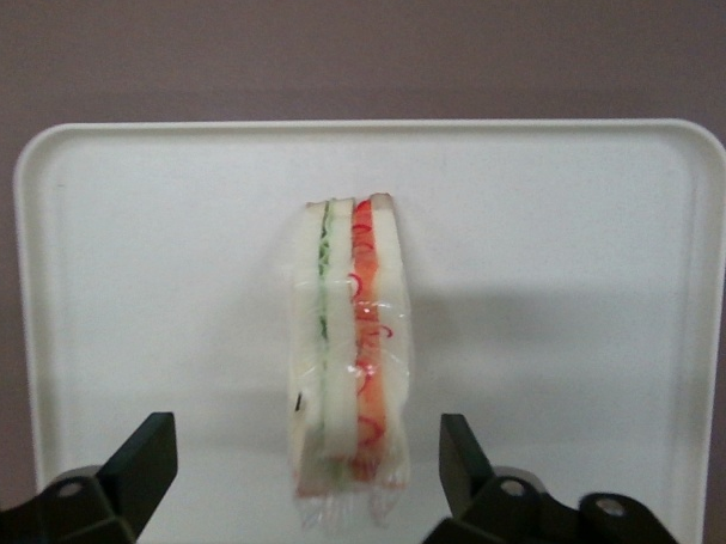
**Question:** Sideways move to line up with the sandwich, please.
**Answer:** 1.4 cm to the right

**Question:** Is the tray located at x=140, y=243 leftward or rightward of the gripper?
**Answer:** left

**Question:** Give me the depth of the tray.
**Answer:** 26.1 cm

**Question:** In the direction the gripper is pointing, how far off is the sandwich?
**Answer:** 2.5 cm

